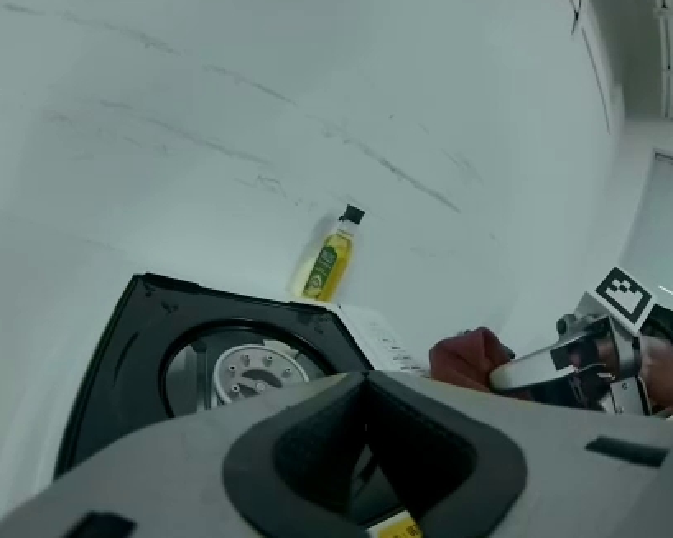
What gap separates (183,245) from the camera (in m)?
0.380

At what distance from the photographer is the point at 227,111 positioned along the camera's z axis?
1.041 ft

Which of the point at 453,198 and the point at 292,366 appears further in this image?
the point at 453,198

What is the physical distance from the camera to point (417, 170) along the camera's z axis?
0.496 metres

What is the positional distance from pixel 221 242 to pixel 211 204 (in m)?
0.066

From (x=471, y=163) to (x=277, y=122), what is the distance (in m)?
0.483

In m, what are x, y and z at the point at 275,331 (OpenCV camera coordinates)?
(-0.057, 0.059, 0.229)

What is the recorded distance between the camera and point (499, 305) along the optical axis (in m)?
0.964

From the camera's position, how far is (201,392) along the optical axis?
138 mm

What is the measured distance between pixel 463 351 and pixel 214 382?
0.214 metres

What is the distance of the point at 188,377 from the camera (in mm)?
144

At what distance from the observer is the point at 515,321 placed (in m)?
1.127

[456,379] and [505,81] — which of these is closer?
[456,379]

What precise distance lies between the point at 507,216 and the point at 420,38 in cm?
61.2

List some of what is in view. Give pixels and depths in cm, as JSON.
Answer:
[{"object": "cloth", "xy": [463, 356], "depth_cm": 21.8}, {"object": "stove", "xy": [143, 326], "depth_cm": 15.7}]

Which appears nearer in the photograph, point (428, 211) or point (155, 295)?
point (155, 295)

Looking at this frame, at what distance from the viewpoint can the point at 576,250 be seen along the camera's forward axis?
3.401 ft

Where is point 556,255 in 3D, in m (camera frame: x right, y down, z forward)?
(1.163, -0.053, 1.032)
